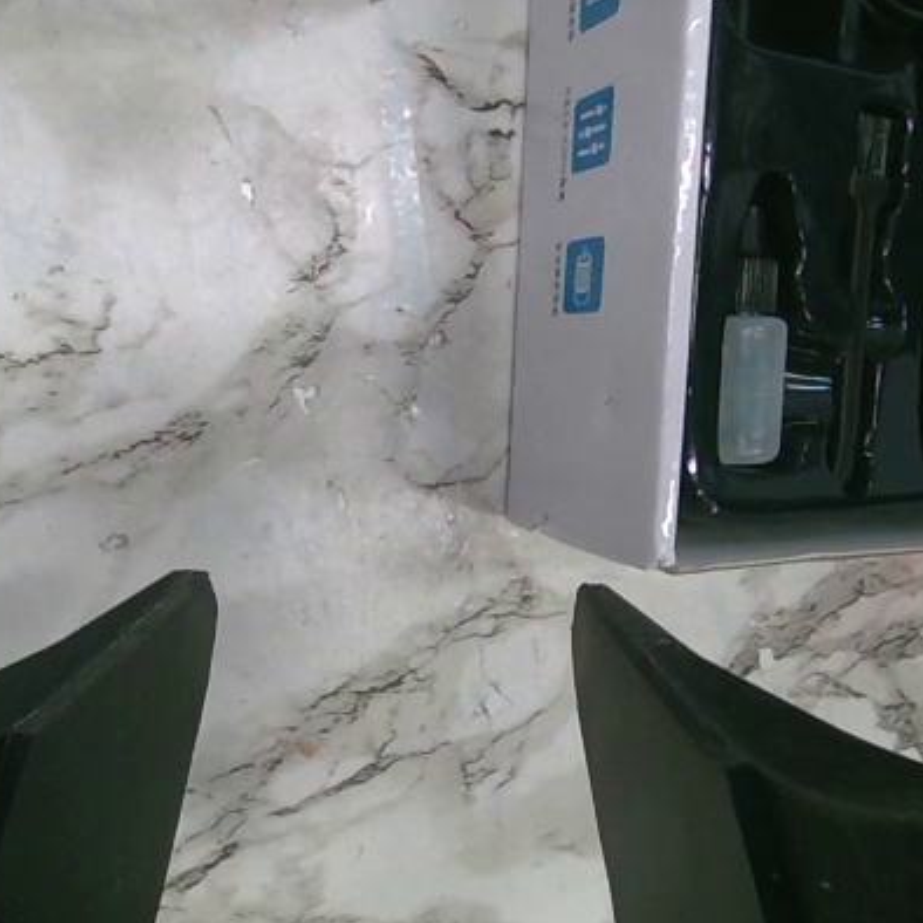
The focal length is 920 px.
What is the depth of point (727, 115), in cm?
17.9
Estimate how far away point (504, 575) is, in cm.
23.6
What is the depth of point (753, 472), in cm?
19.5
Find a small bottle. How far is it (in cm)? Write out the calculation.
Pixel: (753, 373)
Endpoints: (747, 463), (761, 246)
Apparent size = √((761 − 747)² + (463 − 246)²) = 217 px
Physical size ≈ 4.5 cm
Depth = focal length × physical size ÷ apparent size = 920 × 4.5 ÷ 217 = 19.1 cm
